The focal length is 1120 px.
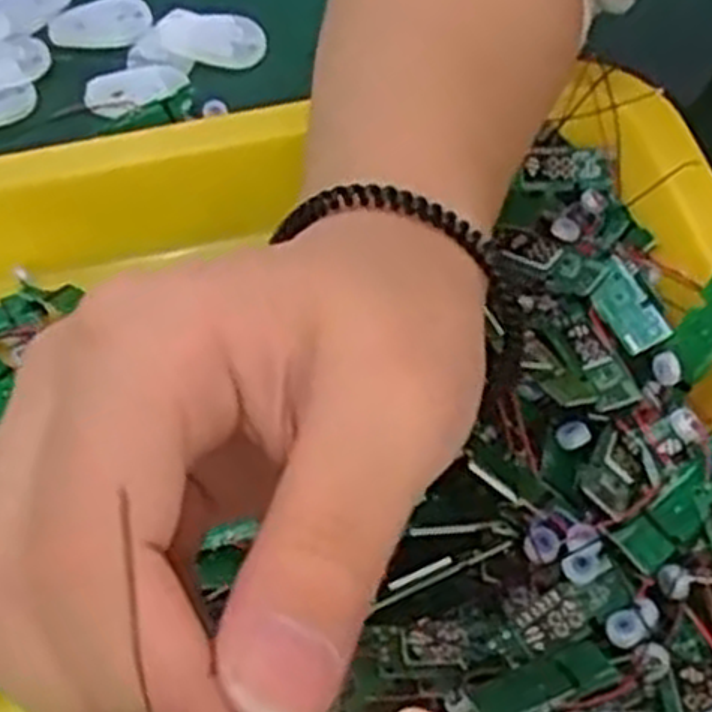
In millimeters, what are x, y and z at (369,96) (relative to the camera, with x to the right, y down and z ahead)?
(3, -60, 261)

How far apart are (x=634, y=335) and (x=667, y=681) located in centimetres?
9.0

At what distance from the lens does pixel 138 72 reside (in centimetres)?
37.9

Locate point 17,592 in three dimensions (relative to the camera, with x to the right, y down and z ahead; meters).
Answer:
(-0.044, 0.031, 0.144)

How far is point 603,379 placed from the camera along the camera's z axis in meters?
0.286

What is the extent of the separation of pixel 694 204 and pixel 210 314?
7.50 inches

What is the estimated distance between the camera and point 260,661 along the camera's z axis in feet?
0.442

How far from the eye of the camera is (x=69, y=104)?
37.2 centimetres

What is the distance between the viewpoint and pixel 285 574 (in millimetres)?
142

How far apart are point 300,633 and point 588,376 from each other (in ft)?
0.543

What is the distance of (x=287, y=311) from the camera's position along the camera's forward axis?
16.5cm

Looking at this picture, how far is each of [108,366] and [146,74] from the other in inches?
9.94

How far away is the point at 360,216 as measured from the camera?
209mm

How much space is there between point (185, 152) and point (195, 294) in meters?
0.175

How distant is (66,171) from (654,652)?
206 mm

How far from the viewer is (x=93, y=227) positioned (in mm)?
330

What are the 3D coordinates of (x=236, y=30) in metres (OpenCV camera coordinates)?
(-0.042, -0.113, 0.388)

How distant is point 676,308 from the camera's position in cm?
30.6
